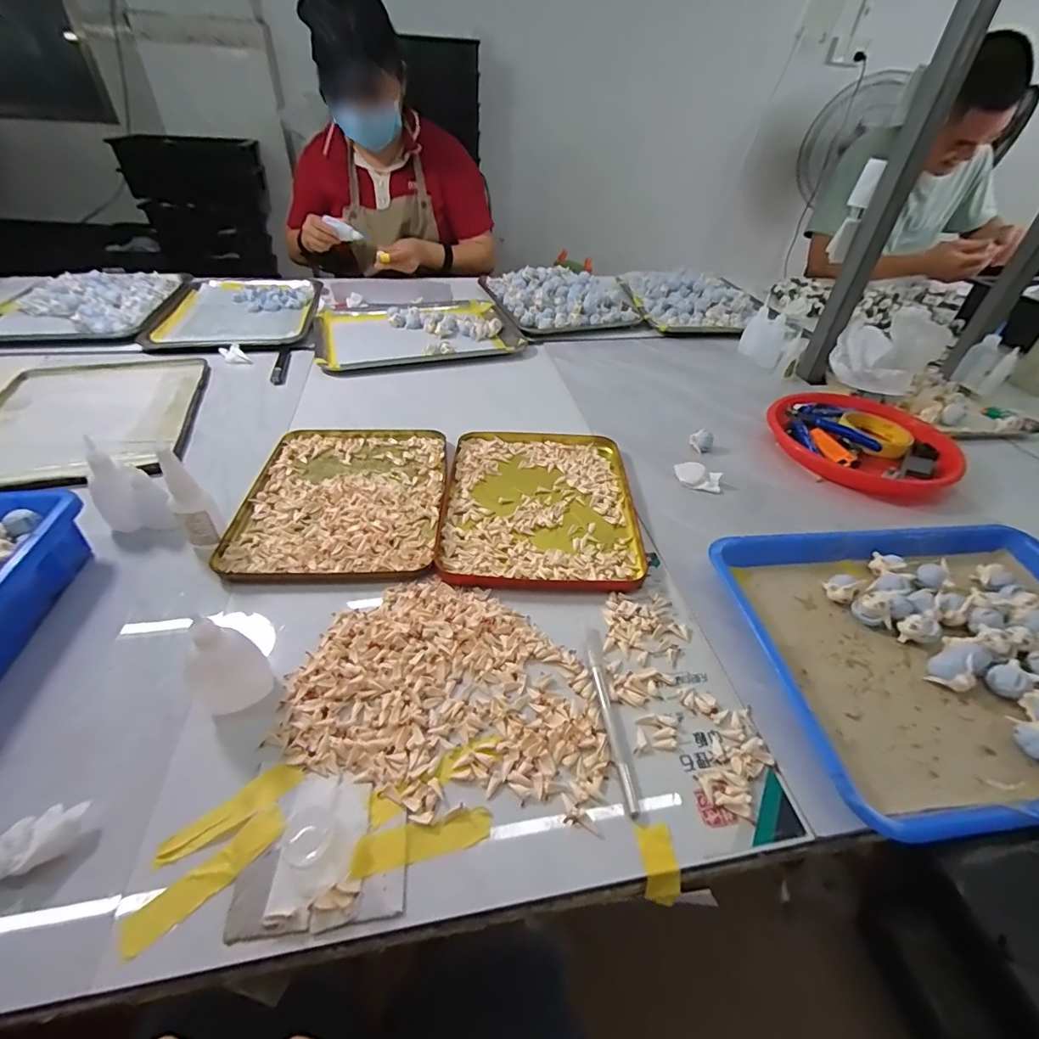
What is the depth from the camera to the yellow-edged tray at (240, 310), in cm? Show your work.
Opposite edges: (140, 342), (319, 285)
Physical size parallel to the image plane ≈ 35.2 cm
Size in the image = sqrt((319 - 140)^2 + (342 - 285)^2) = 188 px
Focal length ≈ 480 px
Distance from the camera = focal length * physical size / size in the image = 480 * 35.2 / 188 = 89.9 cm
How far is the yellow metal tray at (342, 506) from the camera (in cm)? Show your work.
Opposite edges: (220, 539), (438, 537)
Physical size parallel to the image plane ≈ 23.7 cm
Size in the image = sqrt((438 - 220)^2 + (539 - 537)^2) = 218 px
Distance from the camera = focal length * physical size / size in the image = 480 * 23.7 / 218 = 52.2 cm
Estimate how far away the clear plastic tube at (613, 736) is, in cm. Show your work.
Opposite edges: (588, 629), (638, 818)
Physical size parallel to the image plane ≈ 14.3 cm
Size in the image = sqrt((638 - 588)^2 + (818 - 629)^2) = 196 px
Distance from the camera = focal length * physical size / size in the image = 480 * 14.3 / 196 = 35.0 cm
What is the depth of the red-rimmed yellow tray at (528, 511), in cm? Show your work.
Opposite edges: (436, 543), (643, 542)
Physical size parallel to the image plane ≈ 22.9 cm
Size in the image = sqrt((643 - 436)^2 + (543 - 542)^2) = 207 px
Distance from the camera = focal length * physical size / size in the image = 480 * 22.9 / 207 = 53.1 cm
